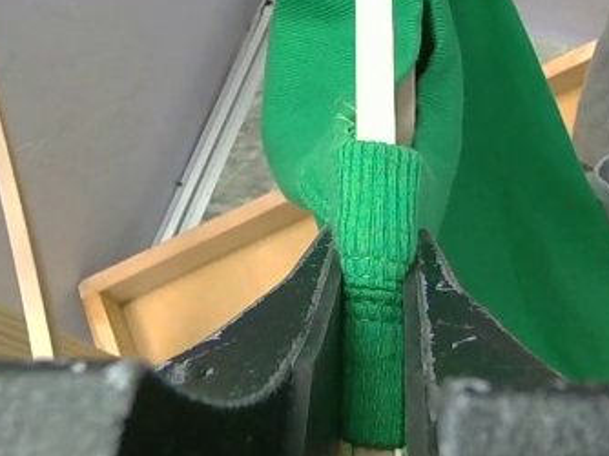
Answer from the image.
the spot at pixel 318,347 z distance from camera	87mm
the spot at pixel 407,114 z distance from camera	150mm
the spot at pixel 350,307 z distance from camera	100mm
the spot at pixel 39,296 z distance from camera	274mm
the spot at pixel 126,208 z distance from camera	663mm
